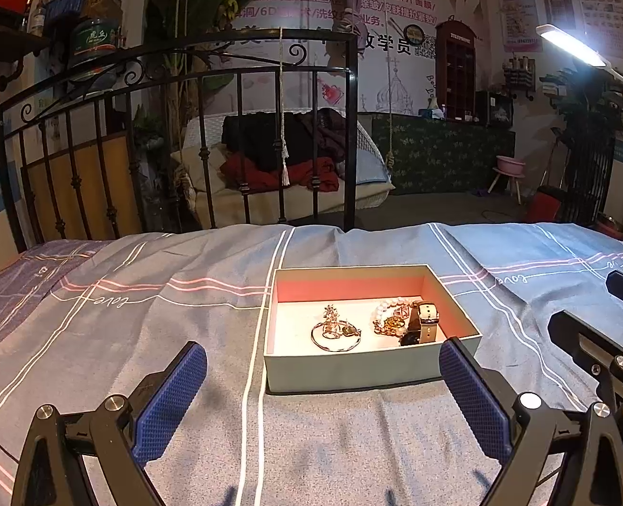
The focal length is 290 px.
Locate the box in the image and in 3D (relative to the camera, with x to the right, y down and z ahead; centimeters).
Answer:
[362, 366], at (4.3, 9.5, 23.1)

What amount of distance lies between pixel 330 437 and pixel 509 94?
3.775 metres

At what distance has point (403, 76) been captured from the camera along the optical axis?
2449mm

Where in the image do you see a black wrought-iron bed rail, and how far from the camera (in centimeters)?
[181, 77], 65.3 centimeters

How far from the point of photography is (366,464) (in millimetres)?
171

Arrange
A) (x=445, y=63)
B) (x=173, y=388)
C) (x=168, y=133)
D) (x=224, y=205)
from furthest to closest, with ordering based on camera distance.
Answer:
(x=445, y=63) → (x=168, y=133) → (x=224, y=205) → (x=173, y=388)

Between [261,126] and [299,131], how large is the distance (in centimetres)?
22.3

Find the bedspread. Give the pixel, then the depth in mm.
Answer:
[110,318], 323 mm

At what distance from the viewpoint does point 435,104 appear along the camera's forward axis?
2.592 m

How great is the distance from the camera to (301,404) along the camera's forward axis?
22.7 cm

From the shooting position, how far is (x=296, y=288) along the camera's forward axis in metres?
0.366

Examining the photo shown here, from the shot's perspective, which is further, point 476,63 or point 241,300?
point 476,63

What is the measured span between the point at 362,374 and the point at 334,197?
1269 millimetres

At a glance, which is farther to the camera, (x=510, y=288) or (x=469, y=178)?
(x=469, y=178)

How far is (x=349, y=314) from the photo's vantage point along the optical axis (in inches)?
13.82

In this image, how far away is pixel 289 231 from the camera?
1.727 ft

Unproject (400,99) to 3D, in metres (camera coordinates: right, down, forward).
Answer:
(0.883, -1.553, 2.550)

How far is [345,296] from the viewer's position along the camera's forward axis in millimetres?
374

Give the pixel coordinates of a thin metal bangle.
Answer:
[336, 337]

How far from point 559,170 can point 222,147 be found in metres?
3.040

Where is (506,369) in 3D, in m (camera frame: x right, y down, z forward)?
(0.197, 0.119, 0.232)
